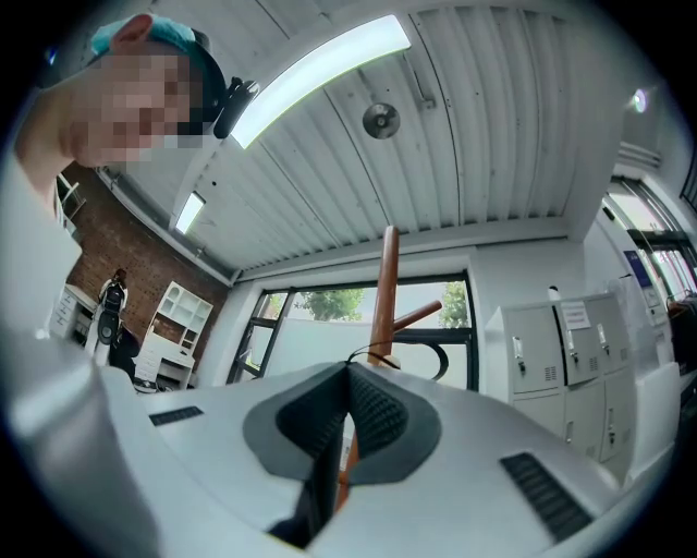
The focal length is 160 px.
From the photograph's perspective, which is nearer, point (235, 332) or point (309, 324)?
point (309, 324)

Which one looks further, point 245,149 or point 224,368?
point 224,368

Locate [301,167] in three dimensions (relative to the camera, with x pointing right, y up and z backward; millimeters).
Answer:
(-472, 1064, -1347)

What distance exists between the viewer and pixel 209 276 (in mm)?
3091

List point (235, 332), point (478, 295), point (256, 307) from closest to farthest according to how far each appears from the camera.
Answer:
1. point (478, 295)
2. point (235, 332)
3. point (256, 307)

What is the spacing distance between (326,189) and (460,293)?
177.7cm

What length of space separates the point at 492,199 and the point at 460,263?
0.719 meters

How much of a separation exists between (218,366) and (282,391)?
136.92 inches

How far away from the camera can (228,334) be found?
2.584 m

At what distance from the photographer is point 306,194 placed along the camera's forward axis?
1.604 meters

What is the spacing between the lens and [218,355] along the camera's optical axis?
7.835 ft

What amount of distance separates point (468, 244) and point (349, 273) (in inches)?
56.01

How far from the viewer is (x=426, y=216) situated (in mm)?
1565

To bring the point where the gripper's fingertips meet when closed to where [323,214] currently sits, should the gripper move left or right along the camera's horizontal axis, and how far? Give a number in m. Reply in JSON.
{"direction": "left", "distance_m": 0.301}

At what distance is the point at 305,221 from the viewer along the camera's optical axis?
6.346 ft

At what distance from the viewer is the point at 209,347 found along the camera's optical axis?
2687 millimetres

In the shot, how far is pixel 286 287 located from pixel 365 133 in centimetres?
261.1

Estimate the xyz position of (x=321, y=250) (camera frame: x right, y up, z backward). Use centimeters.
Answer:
(-42.2, 42.4, -234.3)

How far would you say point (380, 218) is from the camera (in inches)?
67.07

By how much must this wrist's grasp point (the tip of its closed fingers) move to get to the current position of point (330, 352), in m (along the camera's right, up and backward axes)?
(-0.236, -0.822, -1.748)

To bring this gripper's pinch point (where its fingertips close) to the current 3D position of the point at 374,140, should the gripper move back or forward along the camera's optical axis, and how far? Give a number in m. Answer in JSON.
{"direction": "forward", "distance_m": 0.950}

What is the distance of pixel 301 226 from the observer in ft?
6.569

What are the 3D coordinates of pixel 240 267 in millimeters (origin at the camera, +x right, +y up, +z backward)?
(-2544, 269, -3353)

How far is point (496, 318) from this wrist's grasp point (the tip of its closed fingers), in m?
1.098

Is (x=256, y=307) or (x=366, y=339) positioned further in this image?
(x=256, y=307)

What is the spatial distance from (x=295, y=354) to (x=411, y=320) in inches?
87.56

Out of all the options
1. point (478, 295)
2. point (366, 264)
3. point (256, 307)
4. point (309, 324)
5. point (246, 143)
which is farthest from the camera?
point (256, 307)
